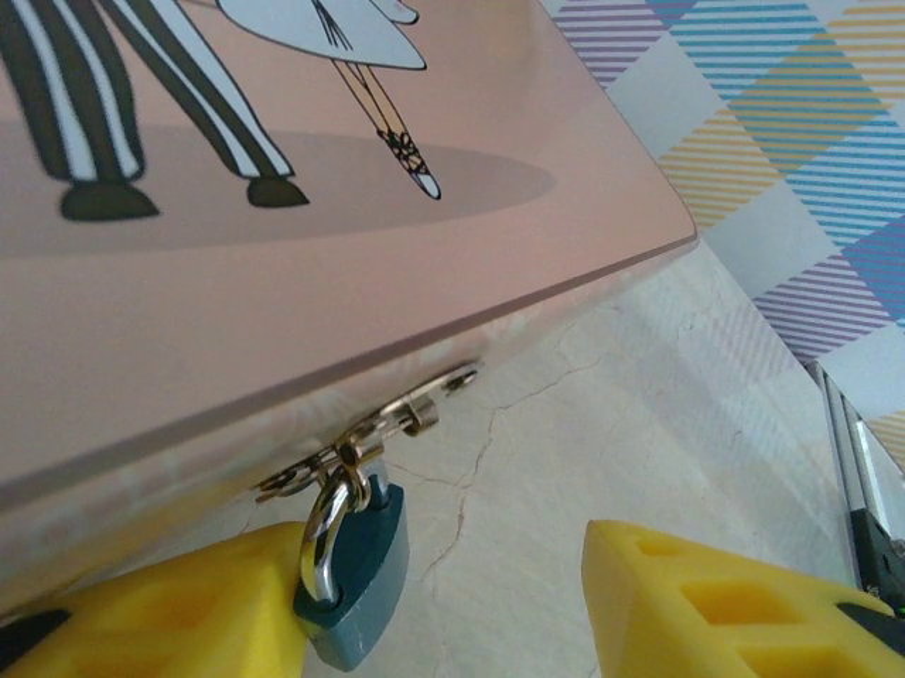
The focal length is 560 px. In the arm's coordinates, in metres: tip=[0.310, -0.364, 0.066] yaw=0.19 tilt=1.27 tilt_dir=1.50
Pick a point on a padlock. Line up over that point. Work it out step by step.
Padlock: at (354, 565)
Going straight down, the gripper lands at: (313, 613)
Error right in the picture ≈ -0.019 m, after correcting for the viewing angle (in raw pixels, the point is right of the landing spot)
Error up in the picture ≈ -0.008 m, after correcting for the viewing angle (in raw pixels, the point is above the landing spot)
Picture right, in the arm's axes = (cos(yaw), sin(yaw)) = (cos(0.19), sin(0.19)) = (0.982, 0.189)
Picture up, in the arm's axes = (-sin(yaw), cos(yaw)) = (-0.189, 0.982)
Move = error right × picture right + error up × picture up = -0.019 × (0.982, 0.189) + (-0.008) × (-0.189, 0.982) = (-0.017, -0.011) m
New position = tip + move = (0.310, -0.364) + (-0.017, -0.011) = (0.293, -0.375) m
Distance to move = √((-0.017)² + (-0.011)²) = 0.02025 m
Already lined up (within 0.02 m)? 0.02025 ≥ 0.02, so no
